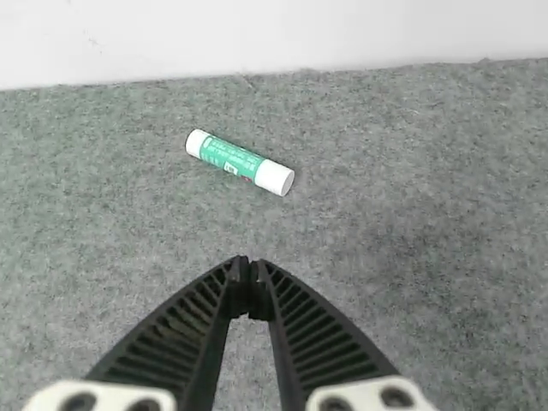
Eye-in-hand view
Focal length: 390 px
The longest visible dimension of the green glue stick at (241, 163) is 88 mm.
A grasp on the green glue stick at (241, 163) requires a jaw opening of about 20 mm.
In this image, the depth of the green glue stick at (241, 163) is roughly 279 mm.
